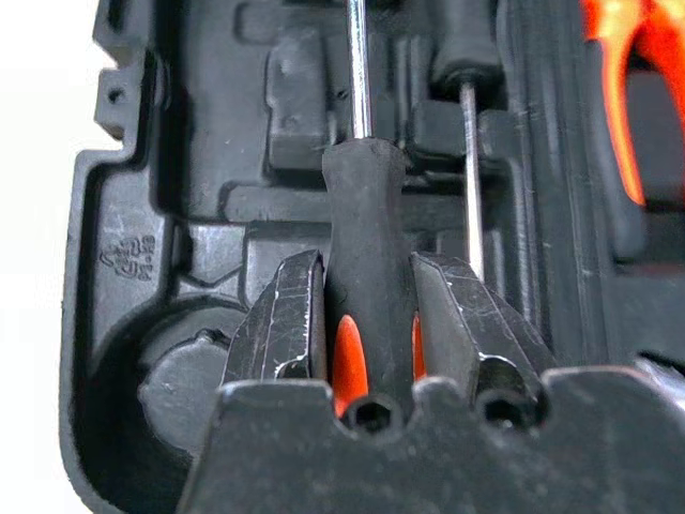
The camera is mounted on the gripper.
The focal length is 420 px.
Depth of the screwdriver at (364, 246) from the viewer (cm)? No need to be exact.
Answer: Looks like 9 centimetres.
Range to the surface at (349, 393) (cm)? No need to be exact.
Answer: The surface at (349, 393) sits about 8 centimetres away.
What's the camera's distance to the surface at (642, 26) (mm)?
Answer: The surface at (642, 26) sits about 148 millimetres away.
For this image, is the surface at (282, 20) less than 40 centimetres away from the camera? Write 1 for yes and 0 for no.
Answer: 1
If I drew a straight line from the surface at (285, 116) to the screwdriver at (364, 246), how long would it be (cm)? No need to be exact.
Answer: I get 7 centimetres.
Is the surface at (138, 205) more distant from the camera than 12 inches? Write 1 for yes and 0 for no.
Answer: 0
